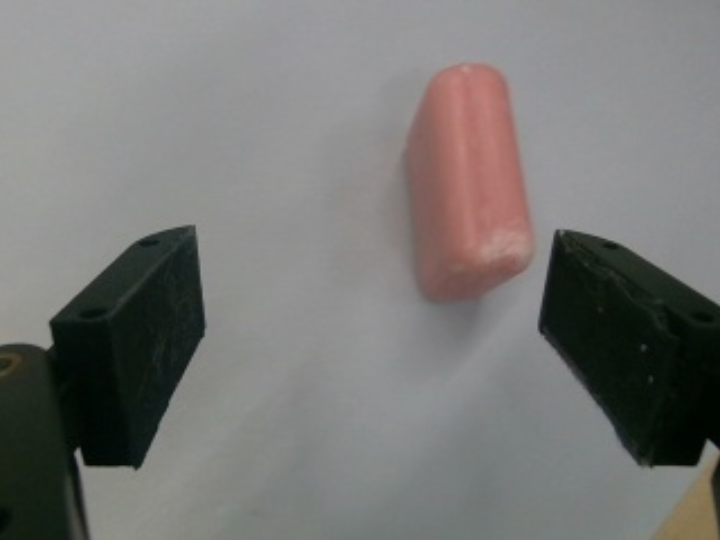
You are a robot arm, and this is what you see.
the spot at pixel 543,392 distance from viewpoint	199 mm.
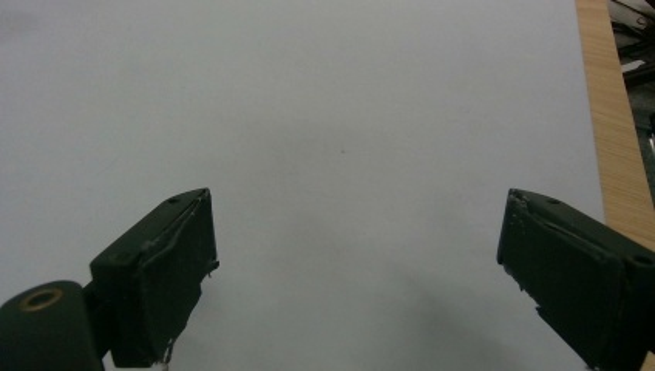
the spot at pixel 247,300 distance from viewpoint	116 mm.
